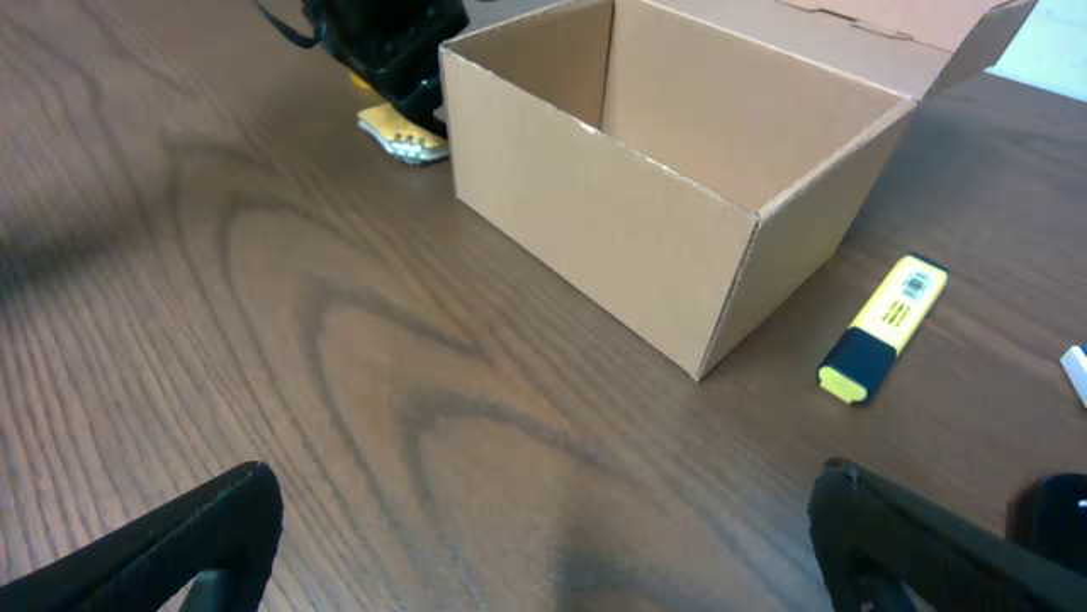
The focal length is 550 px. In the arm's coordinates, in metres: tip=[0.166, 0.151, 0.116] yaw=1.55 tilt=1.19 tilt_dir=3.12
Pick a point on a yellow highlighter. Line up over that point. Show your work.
Yellow highlighter: pixel (858, 362)
Going straight down, the gripper lands: below the picture
Offset right in the picture ≈ 0.148 m
Offset up in the picture ≈ 0.116 m
Picture right, in the arm's axes = (cos(yaw), sin(yaw)) = (cos(1.55), sin(1.55)) = (0.021, 1.000)
Picture up, in the arm's axes = (-sin(yaw), cos(yaw)) = (-1.000, 0.021)
Move = offset right · picture right + offset up · picture up = 0.148 · (0.021, 1.000) + 0.116 · (-1.000, 0.021) = (-0.113, 0.150) m
Goal = tip + move = (0.166, 0.151) + (-0.113, 0.150) = (0.053, 0.301) m
Distance to move = √((-0.113)² + 0.150²) = 0.188 m
Lined up before moving (within 0.02 m)? 0.188 ≥ 0.02, so no
